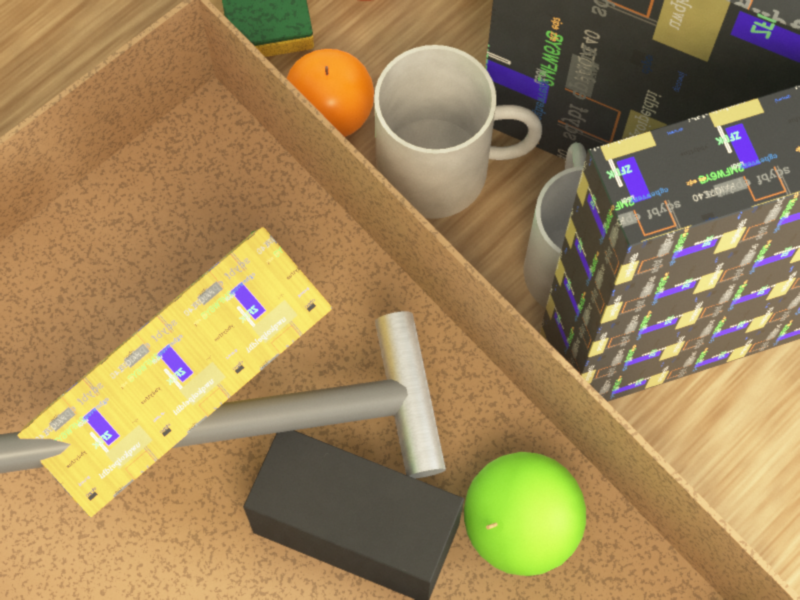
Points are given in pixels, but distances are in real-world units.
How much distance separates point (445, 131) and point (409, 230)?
0.489ft

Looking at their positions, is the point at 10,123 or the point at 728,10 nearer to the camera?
the point at 728,10

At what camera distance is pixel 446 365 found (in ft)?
3.720

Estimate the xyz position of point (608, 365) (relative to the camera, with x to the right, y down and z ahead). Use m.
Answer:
(0.140, 0.044, 1.035)

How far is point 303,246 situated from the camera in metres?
1.167

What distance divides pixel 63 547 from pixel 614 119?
494 millimetres

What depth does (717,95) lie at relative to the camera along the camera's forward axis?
1.018 m

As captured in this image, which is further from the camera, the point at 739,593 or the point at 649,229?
the point at 739,593

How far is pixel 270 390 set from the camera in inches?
44.35

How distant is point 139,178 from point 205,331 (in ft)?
0.799

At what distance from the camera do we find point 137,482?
110.2 cm

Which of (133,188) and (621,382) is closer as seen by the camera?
(621,382)

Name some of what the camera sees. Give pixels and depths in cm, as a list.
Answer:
- hammer [309,410]: 101.5 cm
- box [353,514]: 101.0 cm

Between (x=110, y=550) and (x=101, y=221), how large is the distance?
0.253 metres

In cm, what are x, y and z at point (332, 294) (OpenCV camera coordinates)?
(-5.0, -0.4, 115.3)

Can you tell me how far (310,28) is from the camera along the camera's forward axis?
120.7 cm

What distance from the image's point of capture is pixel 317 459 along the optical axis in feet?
3.355

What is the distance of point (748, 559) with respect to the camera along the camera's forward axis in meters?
0.975
